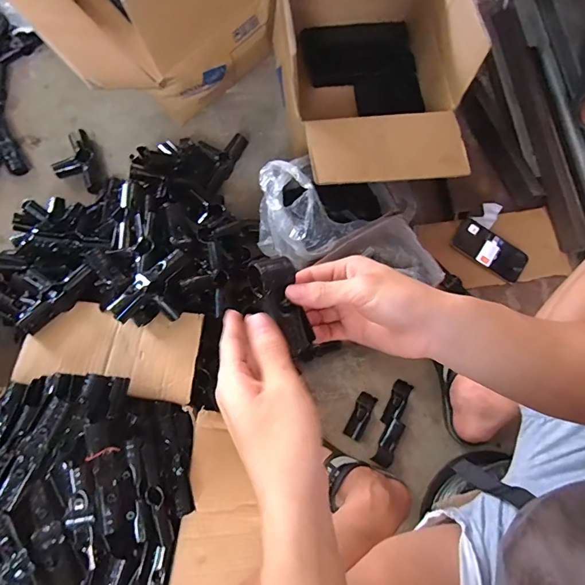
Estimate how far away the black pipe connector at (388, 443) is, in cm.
68.9
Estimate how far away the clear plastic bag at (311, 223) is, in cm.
71.7
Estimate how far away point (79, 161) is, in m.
0.784
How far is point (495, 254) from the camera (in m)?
0.773
